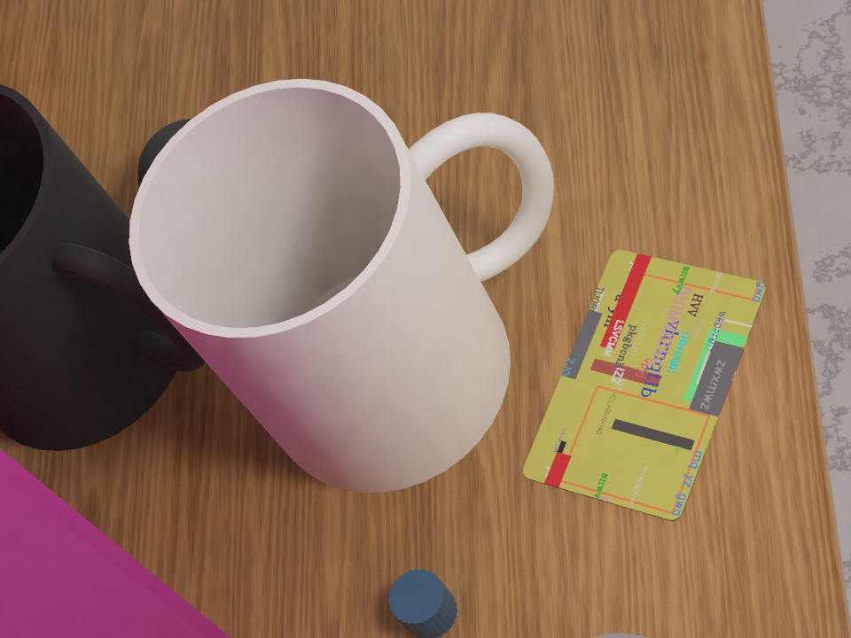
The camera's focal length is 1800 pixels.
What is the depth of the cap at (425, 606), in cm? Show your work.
Real size: about 2.2 cm
Endpoints: (398, 578), (447, 629)
Size in the image = sqrt((447 - 398)^2 + (629 - 578)^2) = 71 px
Distance from the camera = focal length * real size / size in the image = 1800 * 2.2 / 71 = 55.8 cm
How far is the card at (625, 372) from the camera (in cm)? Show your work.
Real size: about 5.4 cm
Endpoints: (571, 352), (721, 409)
Size in the image = sqrt((721 - 571)^2 + (409 - 352)^2) = 160 px
Distance from the camera = focal length * real size / size in the image = 1800 * 5.4 / 160 = 60.8 cm
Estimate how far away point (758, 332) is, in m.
0.574
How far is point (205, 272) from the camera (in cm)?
56.4
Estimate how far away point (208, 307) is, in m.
0.565
